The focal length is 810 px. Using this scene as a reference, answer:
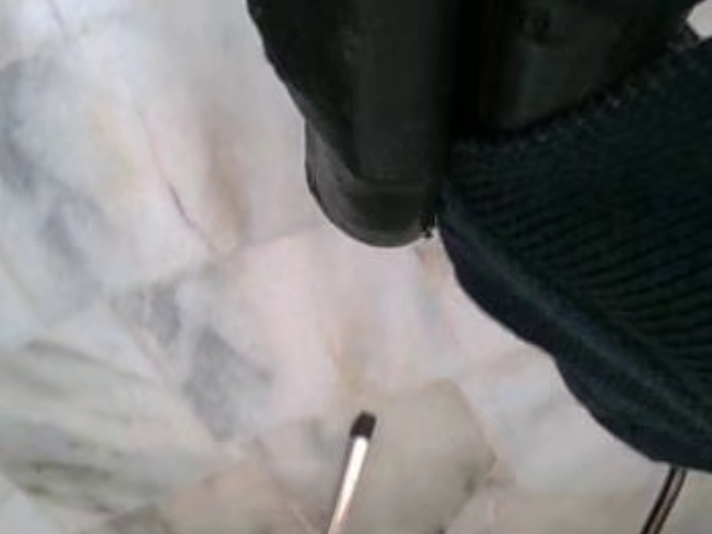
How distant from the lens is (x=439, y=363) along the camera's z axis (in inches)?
36.97

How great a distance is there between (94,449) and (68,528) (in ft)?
0.58

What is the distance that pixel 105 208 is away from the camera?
0.83 meters

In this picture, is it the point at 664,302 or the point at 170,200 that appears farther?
the point at 170,200

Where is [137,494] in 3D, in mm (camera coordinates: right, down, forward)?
(-288, 302, 1072)

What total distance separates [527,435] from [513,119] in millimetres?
983

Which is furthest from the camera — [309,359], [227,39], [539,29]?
[309,359]

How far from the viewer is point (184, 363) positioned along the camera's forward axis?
3.089 feet

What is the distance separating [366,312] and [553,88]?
838 mm

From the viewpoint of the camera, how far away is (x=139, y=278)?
34.45 inches

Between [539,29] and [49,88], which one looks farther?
[49,88]

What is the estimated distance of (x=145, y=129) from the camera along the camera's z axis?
78.4cm

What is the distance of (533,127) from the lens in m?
0.07

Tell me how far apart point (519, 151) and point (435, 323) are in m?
0.85

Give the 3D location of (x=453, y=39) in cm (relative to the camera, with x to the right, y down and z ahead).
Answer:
(0.8, -1.8, 6.5)

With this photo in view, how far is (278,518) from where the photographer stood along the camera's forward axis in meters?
1.10

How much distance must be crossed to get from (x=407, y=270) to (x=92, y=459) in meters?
0.49

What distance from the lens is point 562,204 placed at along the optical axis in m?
0.07

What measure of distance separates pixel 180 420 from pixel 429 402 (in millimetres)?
304

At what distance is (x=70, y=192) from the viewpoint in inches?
32.29

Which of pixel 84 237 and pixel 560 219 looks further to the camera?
pixel 84 237

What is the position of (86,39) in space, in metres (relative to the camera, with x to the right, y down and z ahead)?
(-0.240, -0.202, 0.738)

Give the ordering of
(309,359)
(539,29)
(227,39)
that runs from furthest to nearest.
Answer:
(309,359), (227,39), (539,29)
